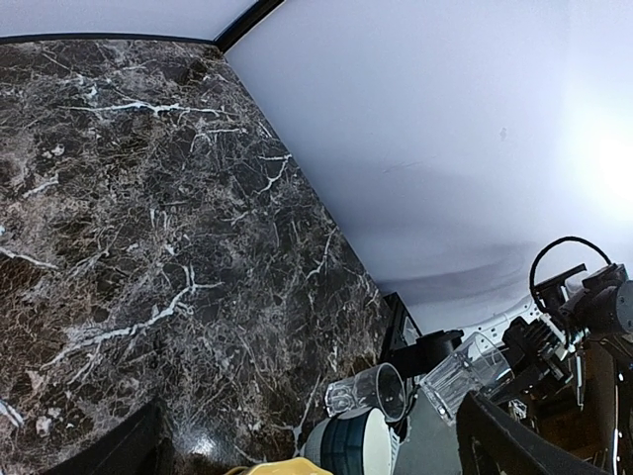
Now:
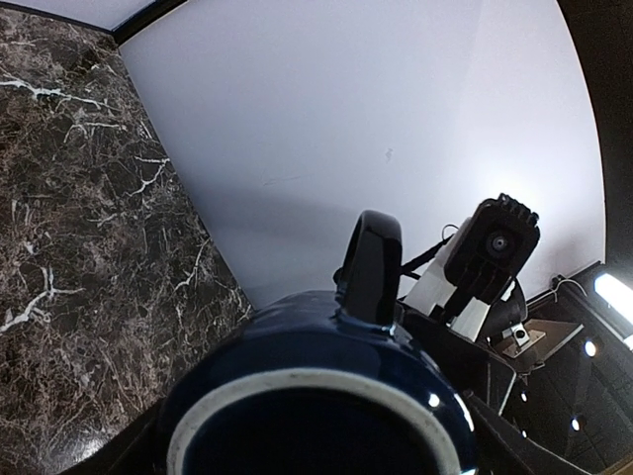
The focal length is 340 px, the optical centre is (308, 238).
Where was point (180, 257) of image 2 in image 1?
[310, 247]
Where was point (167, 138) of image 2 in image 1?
[285, 134]
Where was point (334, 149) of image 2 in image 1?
[450, 133]
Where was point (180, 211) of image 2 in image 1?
[307, 203]
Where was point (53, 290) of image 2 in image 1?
[195, 285]
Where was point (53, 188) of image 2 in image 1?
[187, 194]
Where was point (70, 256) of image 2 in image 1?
[209, 254]
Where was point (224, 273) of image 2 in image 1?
[351, 260]
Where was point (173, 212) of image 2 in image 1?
[300, 205]
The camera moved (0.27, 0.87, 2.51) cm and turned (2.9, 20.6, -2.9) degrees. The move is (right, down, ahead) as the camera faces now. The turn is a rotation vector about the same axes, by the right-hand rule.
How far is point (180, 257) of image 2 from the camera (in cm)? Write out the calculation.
Match in image 1: (310, 247)
Lens distortion: too large to triangulate
Depth ≈ 52.2 cm
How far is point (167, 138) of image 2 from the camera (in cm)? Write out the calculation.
Match in image 1: (285, 134)
Lens distortion: too large to triangulate
Depth ≈ 66.2 cm
